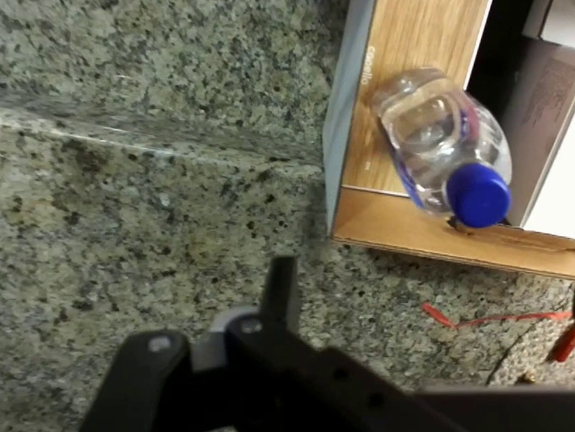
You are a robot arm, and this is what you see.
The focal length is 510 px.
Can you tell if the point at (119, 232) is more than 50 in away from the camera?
Nope
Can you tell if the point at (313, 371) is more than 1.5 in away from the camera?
Yep
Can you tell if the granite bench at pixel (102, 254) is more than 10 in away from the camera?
Yep
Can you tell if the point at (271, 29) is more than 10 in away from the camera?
Yep
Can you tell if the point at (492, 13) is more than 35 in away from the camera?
Nope
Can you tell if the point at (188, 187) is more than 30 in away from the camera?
Nope
